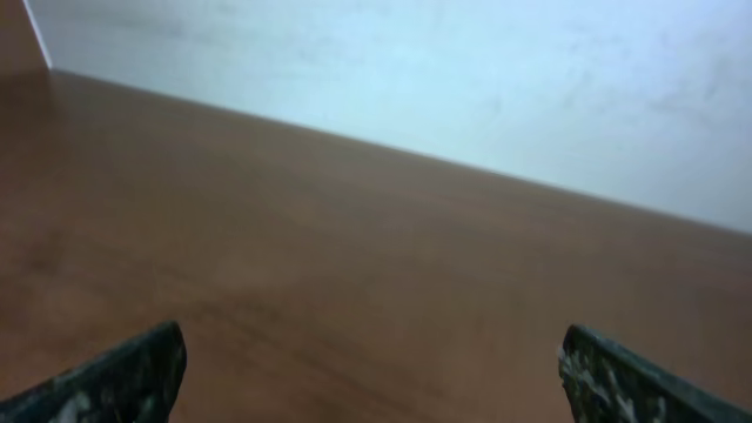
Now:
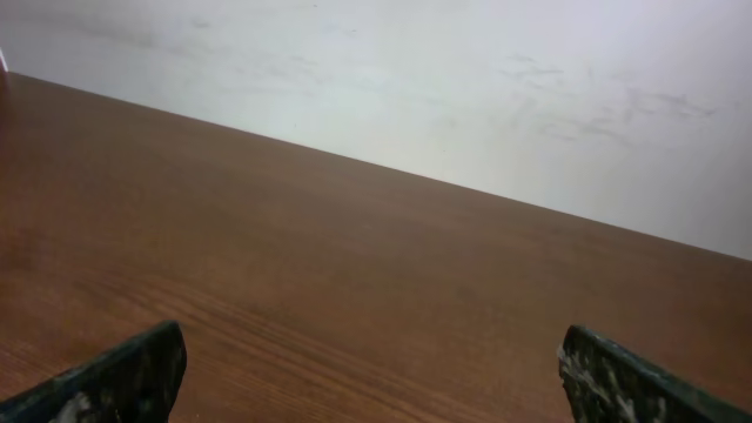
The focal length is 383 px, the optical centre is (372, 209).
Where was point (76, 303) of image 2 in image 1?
[89, 307]
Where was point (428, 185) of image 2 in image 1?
[466, 173]
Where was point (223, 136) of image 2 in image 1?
[251, 126]
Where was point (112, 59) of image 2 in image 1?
[142, 50]
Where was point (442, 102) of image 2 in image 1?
[482, 81]
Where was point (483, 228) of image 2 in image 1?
[528, 222]
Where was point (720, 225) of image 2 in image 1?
out of view
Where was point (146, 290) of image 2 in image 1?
[160, 293]
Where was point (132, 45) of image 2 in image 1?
[160, 34]
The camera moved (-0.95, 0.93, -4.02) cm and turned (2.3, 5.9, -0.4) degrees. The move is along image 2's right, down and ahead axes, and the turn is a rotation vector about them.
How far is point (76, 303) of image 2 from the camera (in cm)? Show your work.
In image 1: (89, 307)
Lens distortion: small
Corrected for the turn = (89, 307) rotated by (-2.3, -5.9, 0.4) degrees = (18, 331)
Parallax in x = 18 - 76 = -58 px
Pixels from centre = 18 - 372 = -354 px
Depth = (focal length * move right - pixels from centre * move ahead) / parallax = (383 * (-0.95) - (-354) * (-4.02)) / (-58) = (-363.85 - 1423.08) / (-58) = -1786.93 / (-58) = 30.8 cm
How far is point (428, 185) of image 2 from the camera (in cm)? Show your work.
In image 1: (466, 173)
Lens distortion: small
Corrected for the turn = (466, 173) rotated by (-2.3, -5.9, 0.4) degrees = (425, 190)
Parallax in y = 190 - 185 = 5 px, too small to triangulate
Depth ≈ 61.0 cm
